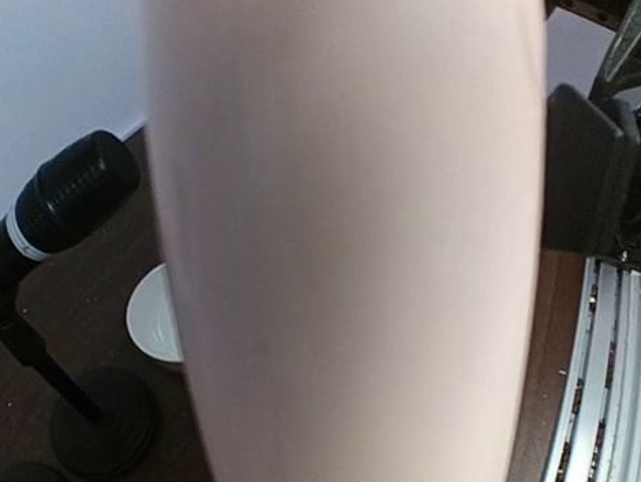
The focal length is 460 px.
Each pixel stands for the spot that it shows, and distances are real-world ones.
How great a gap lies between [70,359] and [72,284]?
106 millimetres

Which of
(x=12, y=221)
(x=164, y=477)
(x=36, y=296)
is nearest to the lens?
(x=12, y=221)

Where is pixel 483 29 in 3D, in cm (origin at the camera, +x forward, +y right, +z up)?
(3.4, 1.3, 1.8)

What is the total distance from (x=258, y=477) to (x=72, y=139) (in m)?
0.74

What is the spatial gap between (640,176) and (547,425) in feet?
1.01

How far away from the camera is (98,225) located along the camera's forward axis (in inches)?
8.28

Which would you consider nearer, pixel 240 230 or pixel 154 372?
pixel 240 230

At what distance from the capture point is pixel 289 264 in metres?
0.04

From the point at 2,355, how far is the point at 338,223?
0.55m

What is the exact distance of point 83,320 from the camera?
18.02 inches

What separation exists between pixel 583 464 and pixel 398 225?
15.80 inches

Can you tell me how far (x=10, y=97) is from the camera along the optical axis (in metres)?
0.52

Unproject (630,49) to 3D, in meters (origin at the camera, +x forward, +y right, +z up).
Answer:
(0.134, 0.113, 0.073)

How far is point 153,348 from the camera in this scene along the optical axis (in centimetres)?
37.4

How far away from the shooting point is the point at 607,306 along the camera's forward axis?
1.403 ft

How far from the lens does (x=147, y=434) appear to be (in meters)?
0.36

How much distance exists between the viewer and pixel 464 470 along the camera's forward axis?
45mm

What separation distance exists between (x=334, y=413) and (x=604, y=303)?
0.50 metres

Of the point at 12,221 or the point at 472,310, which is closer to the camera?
the point at 472,310

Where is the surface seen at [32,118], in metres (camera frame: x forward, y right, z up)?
(0.566, -0.420, 0.181)

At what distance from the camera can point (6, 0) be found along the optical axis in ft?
1.52

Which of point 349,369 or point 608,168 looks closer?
point 349,369

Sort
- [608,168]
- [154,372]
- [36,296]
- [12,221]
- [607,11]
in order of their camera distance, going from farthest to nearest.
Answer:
[36,296] → [154,372] → [12,221] → [607,11] → [608,168]
